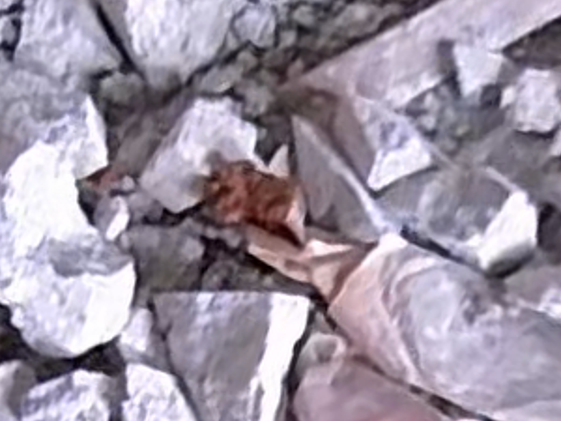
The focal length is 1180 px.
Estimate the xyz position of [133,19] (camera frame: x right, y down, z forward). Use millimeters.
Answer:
(-81, -106, 653)

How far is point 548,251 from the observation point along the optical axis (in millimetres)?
644

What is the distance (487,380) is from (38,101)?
27.5cm

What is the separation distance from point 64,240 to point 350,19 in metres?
0.229

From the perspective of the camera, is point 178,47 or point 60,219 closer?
point 60,219

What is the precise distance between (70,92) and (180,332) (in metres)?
0.149

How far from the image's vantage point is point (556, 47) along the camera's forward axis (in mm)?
732

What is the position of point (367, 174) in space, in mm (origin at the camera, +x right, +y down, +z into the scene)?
(45, -19, 629)

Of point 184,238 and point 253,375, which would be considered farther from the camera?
point 184,238

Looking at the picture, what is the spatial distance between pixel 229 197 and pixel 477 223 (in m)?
0.126

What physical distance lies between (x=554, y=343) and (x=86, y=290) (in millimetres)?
240

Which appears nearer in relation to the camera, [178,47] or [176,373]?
[176,373]

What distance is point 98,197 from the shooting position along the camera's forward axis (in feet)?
2.093

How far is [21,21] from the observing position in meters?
0.675

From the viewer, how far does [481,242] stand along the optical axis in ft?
2.001

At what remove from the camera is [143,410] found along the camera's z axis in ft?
1.808

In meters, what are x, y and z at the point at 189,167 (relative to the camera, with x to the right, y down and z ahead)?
(-0.047, -0.023, 0.619)

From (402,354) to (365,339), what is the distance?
1.9 centimetres

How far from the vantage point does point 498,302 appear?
0.624 m

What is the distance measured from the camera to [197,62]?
26.98 inches

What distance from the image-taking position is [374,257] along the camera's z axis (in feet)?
2.007
